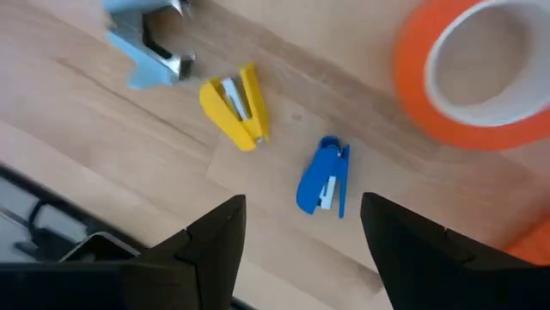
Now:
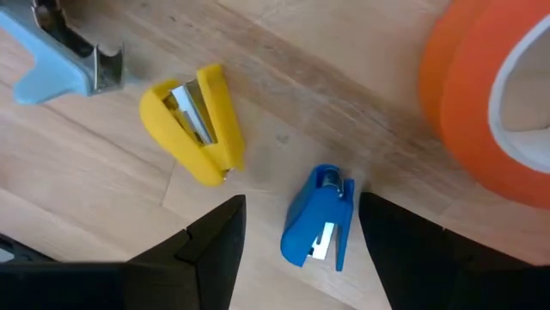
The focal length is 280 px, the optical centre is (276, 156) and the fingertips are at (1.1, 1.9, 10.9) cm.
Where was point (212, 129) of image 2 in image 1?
[249, 108]
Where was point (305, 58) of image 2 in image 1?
[313, 58]
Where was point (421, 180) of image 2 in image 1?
[401, 146]
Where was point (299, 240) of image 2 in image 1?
[309, 193]
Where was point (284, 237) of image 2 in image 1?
[298, 191]
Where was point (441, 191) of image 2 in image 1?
[417, 155]
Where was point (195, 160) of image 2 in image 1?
[236, 130]
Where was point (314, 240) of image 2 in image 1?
[321, 192]
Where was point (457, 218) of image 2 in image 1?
[433, 175]
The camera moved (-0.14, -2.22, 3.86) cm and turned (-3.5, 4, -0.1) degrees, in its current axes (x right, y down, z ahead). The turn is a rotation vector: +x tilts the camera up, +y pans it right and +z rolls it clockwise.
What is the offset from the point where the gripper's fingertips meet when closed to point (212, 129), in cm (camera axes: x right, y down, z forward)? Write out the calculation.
Match in image 1: (249, 108)
Lens distortion: small
With the camera's turn undone = (249, 108) rotated by (3.5, -4, 0.1) degrees = (229, 90)
Shift in y = 90 - 129 = -39 px
Pixels from centre = 90 - 156 = -66 px
Depth = (focal length * move down - pixels from centre * move ahead) / shift = (280 * (-2.22) - (-66) * 3.86) / (-39) = (-621.6 - (-254.76)) / (-39) = -366.84 / (-39) = 9.4 cm
Right of the camera = (x - centre x) * depth / focal length = (212 - 276) * 9.4 / 280 = -2.1 cm
Down from the camera = (y - centre y) * depth / focal length = (129 - 156) * 9.4 / 280 = -0.9 cm
Offset = (right, down, depth) - fingertips = (-2.1, -0.9, 9.4) - (1.1, 1.9, 10.9) = (-3.2, -2.8, -1.5) cm
Between the fingers? no
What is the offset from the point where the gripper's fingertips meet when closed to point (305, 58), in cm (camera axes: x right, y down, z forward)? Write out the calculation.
Match in image 1: (313, 58)
Lens distortion: small
With the camera's turn undone = (313, 58) rotated by (3.5, -4, 0.1) degrees = (294, 39)
Shift in y = 39 - 58 = -19 px
Pixels from centre = 39 - 156 = -117 px
Depth = (focal length * move down - pixels from centre * move ahead) / shift = (280 * (-2.22) - (-117) * 3.86) / (-19) = (-621.6 - (-451.62)) / (-19) = -169.98 / (-19) = 8.9 cm
Right of the camera = (x - centre x) * depth / focal length = (305 - 276) * 8.9 / 280 = 0.9 cm
Down from the camera = (y - centre y) * depth / focal length = (58 - 156) * 8.9 / 280 = -3.1 cm
Offset = (right, down, depth) - fingertips = (0.9, -3.1, 8.9) - (1.1, 1.9, 10.9) = (-0.2, -5.0, -2.0) cm
Between the fingers? no
